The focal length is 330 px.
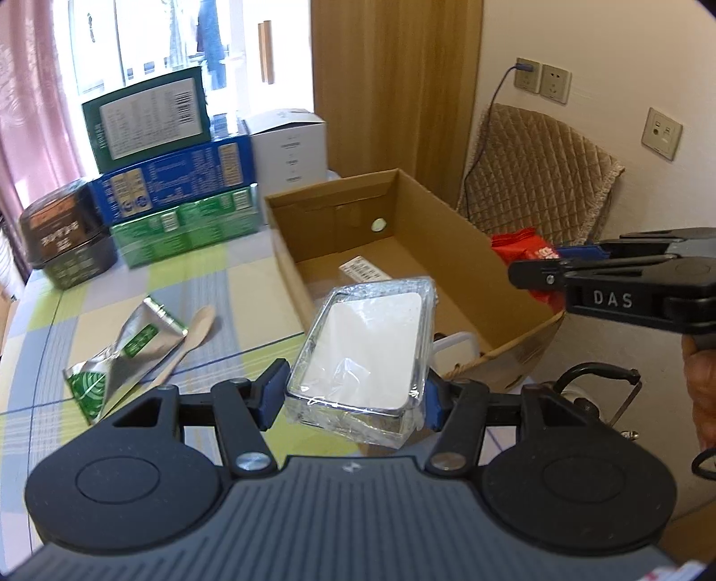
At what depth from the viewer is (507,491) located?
0.05m

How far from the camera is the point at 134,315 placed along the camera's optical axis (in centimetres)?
38.6

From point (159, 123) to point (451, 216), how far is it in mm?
441

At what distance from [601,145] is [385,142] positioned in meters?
0.55

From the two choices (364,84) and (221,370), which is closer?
(221,370)

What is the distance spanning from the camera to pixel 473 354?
34.2 cm

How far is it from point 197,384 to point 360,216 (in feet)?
1.11

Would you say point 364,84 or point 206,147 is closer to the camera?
point 206,147

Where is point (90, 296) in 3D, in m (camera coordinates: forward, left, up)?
(0.465, 0.469, -0.018)

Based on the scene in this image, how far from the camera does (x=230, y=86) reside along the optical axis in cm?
155.7

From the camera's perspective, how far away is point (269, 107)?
0.93m

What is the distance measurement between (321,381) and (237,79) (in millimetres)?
1755

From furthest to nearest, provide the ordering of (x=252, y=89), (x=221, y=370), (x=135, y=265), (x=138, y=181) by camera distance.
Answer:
(x=252, y=89) → (x=135, y=265) → (x=138, y=181) → (x=221, y=370)

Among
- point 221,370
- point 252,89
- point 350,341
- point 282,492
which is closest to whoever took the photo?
point 282,492

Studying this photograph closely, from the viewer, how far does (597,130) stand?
534 millimetres

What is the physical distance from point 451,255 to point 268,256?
0.29 meters

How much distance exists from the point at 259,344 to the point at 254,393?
0.32m

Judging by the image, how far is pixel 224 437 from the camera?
0.07 meters

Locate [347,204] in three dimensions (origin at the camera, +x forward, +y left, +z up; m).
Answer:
(0.491, 0.006, 0.123)

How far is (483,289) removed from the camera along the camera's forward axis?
38.9 centimetres

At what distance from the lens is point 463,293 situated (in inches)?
17.05

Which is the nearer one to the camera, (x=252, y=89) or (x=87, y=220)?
(x=87, y=220)

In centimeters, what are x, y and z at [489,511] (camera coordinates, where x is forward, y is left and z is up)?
(4.5, -2.4, -3.9)
